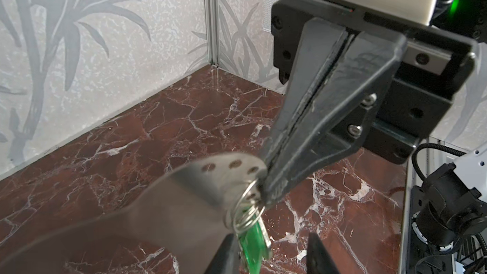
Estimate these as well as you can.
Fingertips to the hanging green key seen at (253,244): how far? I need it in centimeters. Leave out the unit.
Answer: 0.8
